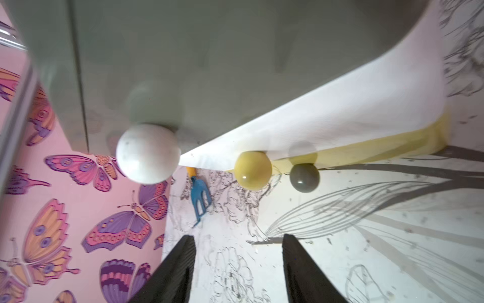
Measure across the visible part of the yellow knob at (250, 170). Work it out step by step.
Real size: about 2.7 cm
Endpoints: (234, 170), (271, 170)
Size in pixels = 271 - 234 = 37 px
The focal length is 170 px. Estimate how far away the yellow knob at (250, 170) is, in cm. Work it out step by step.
Distance from the camera = focal length * real size / size in pixels = 170 * 2.7 / 37 = 12.4 cm
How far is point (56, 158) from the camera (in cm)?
47.6
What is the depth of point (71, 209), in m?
0.48
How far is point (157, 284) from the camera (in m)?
0.06
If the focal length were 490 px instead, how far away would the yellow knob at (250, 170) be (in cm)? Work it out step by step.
Distance from the camera = focal length * real size / size in pixels = 490 * 2.7 / 37 = 35.8 cm
